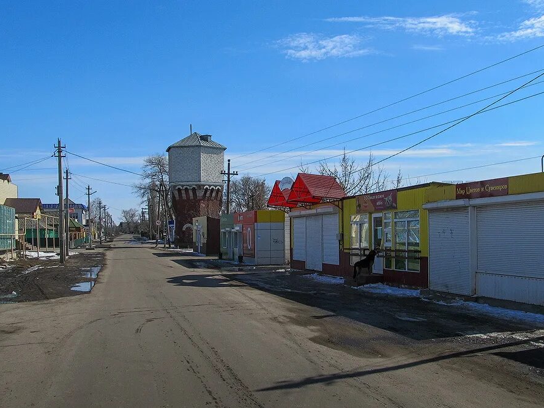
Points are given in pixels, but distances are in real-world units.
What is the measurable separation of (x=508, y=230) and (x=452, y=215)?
2.16 meters

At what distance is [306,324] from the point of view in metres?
10.6

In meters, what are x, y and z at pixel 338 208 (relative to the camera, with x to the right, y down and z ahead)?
(3.06, 0.20, 22.35)

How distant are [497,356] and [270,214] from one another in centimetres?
2497

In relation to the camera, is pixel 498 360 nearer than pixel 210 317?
Yes

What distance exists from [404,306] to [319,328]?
398 centimetres

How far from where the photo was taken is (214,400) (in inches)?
220

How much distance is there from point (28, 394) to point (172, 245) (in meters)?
70.9

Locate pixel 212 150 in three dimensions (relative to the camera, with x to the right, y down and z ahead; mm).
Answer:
(-8723, -7911, 71080)

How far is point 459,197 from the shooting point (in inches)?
584

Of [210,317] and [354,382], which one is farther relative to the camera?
[210,317]

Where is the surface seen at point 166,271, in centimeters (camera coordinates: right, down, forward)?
(-582, 376, 2673)

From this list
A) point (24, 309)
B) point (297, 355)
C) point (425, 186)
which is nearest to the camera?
point (297, 355)

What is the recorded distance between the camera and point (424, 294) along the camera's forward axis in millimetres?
15334

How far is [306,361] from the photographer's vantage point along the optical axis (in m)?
7.41

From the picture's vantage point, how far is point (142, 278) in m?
22.9

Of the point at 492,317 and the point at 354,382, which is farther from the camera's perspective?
the point at 492,317

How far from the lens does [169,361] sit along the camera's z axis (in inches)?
292

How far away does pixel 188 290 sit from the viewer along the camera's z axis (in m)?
17.6

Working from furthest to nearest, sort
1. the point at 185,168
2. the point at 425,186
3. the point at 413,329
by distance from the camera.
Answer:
the point at 185,168 → the point at 425,186 → the point at 413,329

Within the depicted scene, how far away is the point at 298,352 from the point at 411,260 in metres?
10.3

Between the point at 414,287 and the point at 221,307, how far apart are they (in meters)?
7.29

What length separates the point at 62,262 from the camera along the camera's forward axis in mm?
33778
